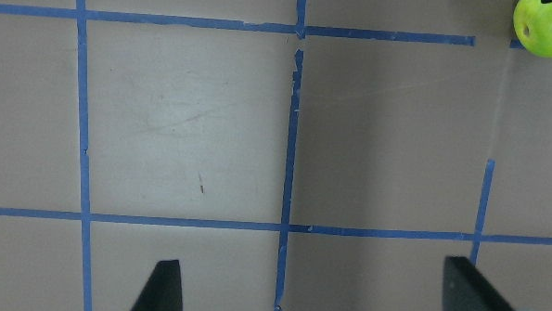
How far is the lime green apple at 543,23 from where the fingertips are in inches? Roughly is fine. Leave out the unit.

15

